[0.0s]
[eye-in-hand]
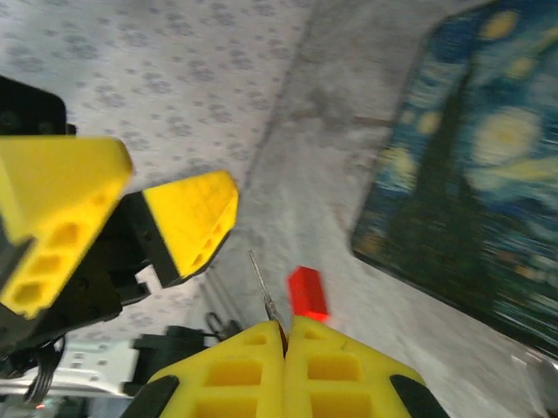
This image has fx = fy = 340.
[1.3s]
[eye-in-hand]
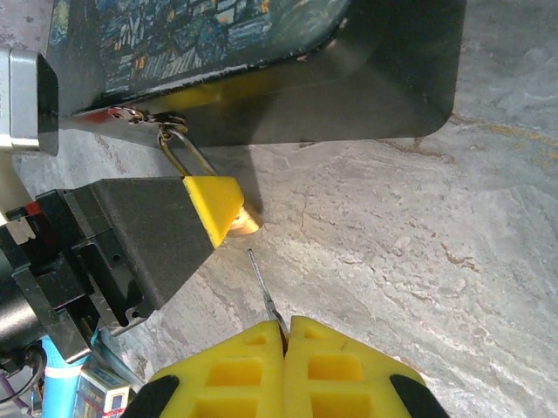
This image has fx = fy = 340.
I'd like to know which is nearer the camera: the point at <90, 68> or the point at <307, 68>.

the point at <307, 68>

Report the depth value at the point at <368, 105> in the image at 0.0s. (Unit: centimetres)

approximately 42.6 cm

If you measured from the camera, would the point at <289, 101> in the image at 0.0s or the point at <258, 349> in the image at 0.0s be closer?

the point at <258, 349> in the image at 0.0s

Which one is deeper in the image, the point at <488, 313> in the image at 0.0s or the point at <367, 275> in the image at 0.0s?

the point at <367, 275> in the image at 0.0s

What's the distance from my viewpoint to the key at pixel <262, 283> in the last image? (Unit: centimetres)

approximately 19.0 cm

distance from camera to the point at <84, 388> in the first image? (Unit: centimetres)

approximately 36.8 cm

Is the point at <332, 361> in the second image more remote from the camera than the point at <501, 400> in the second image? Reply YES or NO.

NO

